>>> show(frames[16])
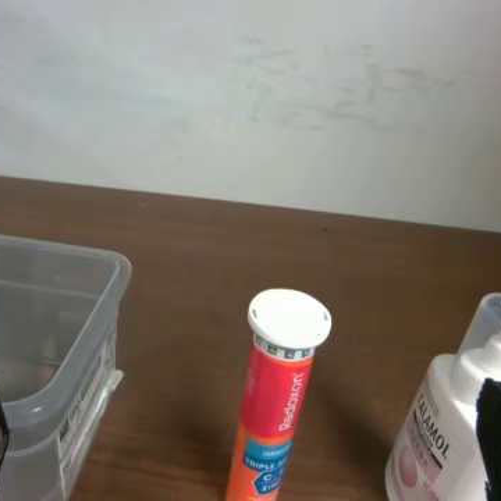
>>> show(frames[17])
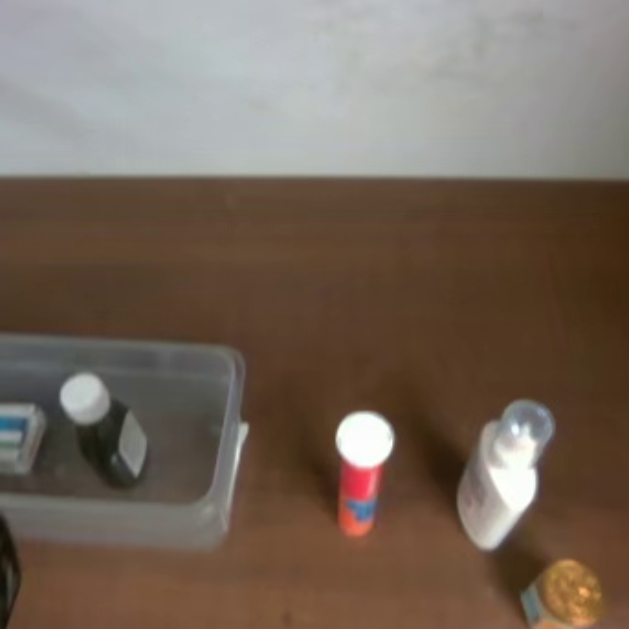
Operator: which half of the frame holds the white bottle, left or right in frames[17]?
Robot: right
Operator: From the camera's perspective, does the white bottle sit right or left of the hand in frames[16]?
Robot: right
